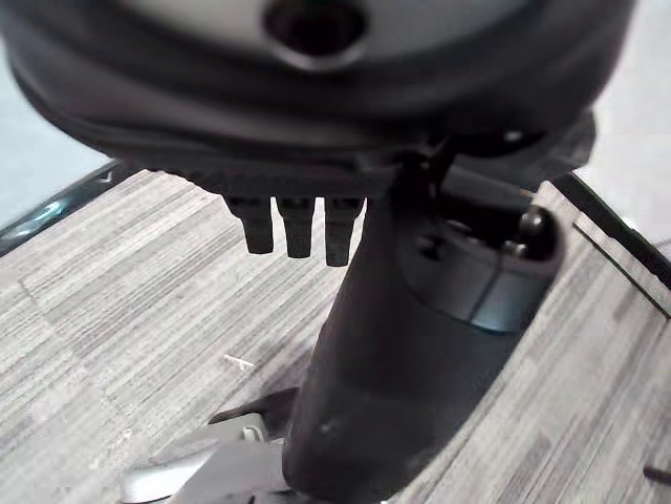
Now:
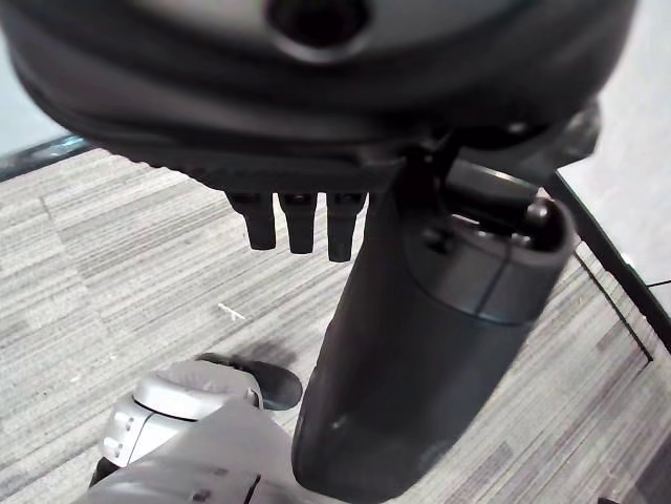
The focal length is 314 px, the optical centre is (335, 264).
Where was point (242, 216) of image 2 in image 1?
moved
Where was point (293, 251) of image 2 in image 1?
on the gripper
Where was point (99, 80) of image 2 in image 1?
on the gripper
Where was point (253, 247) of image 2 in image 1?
moved
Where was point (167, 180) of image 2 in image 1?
moved
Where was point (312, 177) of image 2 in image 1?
on the gripper
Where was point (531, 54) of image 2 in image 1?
on the gripper
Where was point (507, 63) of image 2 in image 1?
on the gripper
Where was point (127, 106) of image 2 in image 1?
on the gripper
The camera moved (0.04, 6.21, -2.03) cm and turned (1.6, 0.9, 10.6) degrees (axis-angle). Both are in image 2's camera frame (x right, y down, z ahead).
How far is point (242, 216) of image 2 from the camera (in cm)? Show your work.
In image 1: it moved, so can't triangulate
Depth ≈ 5.7 cm
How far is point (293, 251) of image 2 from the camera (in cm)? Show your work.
In image 1: it moves with the camera, so can't triangulate
Depth ≈ 6.5 cm
